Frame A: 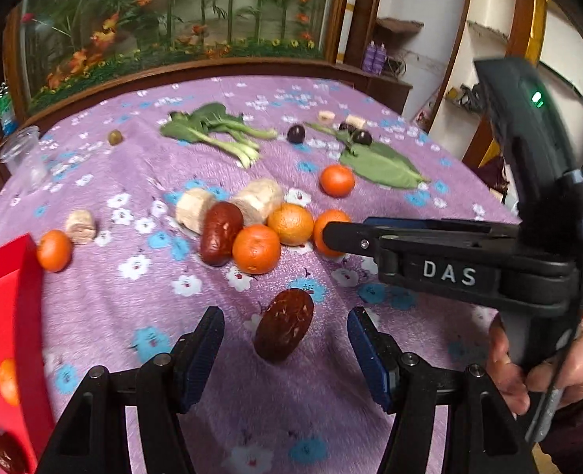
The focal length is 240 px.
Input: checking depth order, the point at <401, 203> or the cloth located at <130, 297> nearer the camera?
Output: Closer: the cloth located at <130, 297>
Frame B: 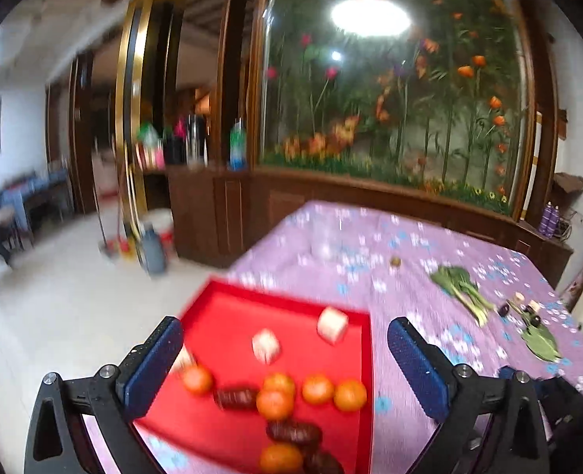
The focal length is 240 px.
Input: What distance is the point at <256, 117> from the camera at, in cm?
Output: I'd say 136.2 centimeters.
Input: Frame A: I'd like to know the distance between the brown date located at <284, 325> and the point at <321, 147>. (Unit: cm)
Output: Somewhere around 25.2 centimeters.
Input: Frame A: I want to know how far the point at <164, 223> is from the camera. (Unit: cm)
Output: 18.0 centimeters, roughly.
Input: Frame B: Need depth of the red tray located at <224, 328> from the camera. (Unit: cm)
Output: 28.8 centimeters from the camera.
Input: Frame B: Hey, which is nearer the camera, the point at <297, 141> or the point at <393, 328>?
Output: The point at <393, 328> is nearer the lens.
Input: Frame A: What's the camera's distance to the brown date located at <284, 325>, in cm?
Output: The camera is 12.0 centimeters from the brown date located at <284, 325>.
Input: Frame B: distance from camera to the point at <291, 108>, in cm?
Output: Around 133.4 centimeters.
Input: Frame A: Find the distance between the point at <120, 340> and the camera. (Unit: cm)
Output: 11.4 centimeters, roughly.
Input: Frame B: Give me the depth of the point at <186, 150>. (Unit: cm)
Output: Its depth is about 155.9 centimeters.
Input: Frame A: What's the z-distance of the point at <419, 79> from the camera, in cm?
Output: Roughly 120.8 centimeters from the viewpoint.
